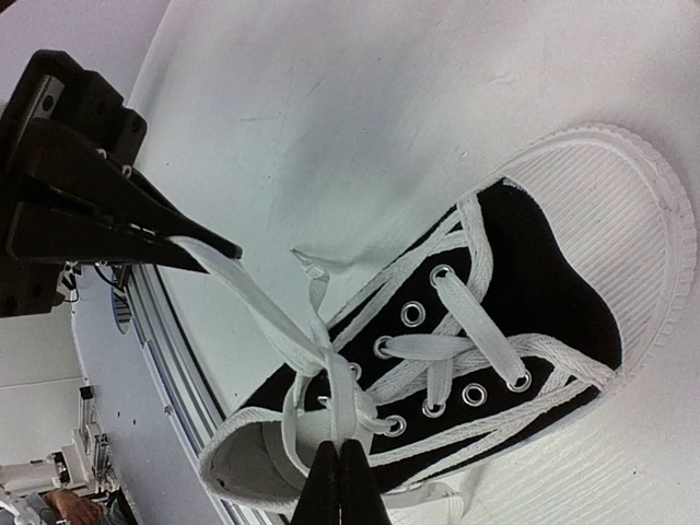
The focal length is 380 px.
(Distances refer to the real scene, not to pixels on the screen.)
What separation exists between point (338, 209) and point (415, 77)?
8.6 centimetres

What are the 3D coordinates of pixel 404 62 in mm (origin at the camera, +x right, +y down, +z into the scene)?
(33, -108, 182)

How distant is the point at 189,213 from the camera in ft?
1.098

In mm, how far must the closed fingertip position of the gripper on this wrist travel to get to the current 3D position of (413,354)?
39

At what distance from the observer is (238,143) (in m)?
0.279

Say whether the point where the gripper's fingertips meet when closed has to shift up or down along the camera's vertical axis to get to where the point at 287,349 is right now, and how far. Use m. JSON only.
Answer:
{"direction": "up", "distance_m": 0.024}

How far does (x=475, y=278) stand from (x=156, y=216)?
0.341 ft

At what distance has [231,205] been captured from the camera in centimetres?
28.6

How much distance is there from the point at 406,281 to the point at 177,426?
336 mm

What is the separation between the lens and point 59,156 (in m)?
0.094

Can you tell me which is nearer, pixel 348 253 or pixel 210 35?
pixel 348 253

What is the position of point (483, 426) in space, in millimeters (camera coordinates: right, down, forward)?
(48, 55, 114)

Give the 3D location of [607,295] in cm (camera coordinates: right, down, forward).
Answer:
(8.0, 1.0, 9.4)

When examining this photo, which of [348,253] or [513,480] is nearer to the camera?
[513,480]

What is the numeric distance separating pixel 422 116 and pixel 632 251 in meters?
0.121

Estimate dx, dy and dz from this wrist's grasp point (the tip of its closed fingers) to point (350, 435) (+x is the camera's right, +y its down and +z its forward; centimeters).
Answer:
(0.0, -0.2, 0.6)

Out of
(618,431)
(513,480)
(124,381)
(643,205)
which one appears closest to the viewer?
(643,205)

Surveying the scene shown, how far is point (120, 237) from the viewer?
0.346ft

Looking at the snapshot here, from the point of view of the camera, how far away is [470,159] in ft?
0.530

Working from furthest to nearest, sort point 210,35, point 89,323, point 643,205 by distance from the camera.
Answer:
point 89,323 > point 210,35 > point 643,205

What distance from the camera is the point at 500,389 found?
4.43 inches

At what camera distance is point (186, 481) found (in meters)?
0.356

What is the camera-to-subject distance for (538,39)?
0.441 feet

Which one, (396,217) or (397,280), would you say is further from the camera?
(396,217)

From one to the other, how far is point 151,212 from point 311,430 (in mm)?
96

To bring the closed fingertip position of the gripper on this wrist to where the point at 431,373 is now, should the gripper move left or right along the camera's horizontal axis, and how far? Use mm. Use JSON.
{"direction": "right", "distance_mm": 27}
